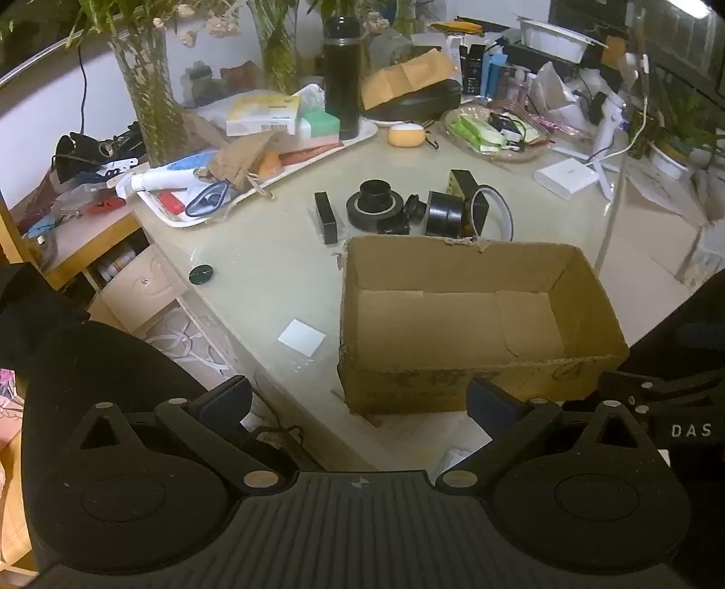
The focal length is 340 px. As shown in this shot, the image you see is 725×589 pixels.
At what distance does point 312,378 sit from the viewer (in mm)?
292

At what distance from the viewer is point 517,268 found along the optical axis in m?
0.318

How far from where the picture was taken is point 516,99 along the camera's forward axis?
0.695 meters

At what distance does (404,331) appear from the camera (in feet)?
1.029

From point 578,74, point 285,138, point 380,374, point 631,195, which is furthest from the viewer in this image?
point 631,195

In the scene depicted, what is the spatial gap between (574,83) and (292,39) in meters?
0.890

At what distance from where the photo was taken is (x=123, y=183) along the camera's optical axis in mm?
439

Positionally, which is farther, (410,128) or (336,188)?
(410,128)

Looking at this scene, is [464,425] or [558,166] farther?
[558,166]

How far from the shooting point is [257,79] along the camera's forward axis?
27.69 inches

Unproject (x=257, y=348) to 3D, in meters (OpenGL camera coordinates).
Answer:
(-0.098, -0.044, -0.311)

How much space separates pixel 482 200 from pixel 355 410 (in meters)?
0.279

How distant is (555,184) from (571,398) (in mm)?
396

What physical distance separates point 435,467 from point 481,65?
37.08 inches

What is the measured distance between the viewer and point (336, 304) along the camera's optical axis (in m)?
0.344

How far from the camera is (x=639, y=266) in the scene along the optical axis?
1066 mm

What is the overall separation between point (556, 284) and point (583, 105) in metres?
0.944

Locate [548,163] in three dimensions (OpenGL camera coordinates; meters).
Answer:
(0.380, 0.278, -0.560)

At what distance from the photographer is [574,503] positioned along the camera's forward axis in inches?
1.76

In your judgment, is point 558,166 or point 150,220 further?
point 558,166

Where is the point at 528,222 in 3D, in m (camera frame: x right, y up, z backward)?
(0.246, 0.116, -0.441)

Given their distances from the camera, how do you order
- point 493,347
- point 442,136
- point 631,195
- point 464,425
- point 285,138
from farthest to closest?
point 631,195
point 442,136
point 285,138
point 493,347
point 464,425

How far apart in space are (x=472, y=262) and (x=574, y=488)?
0.921 ft
